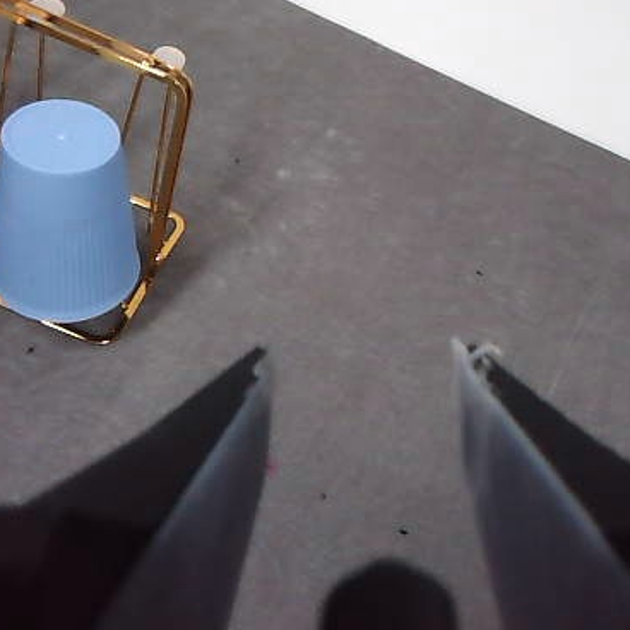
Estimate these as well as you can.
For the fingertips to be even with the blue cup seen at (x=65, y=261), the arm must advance 26 cm.
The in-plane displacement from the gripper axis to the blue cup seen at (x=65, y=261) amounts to 16 cm to the left and 10 cm down.
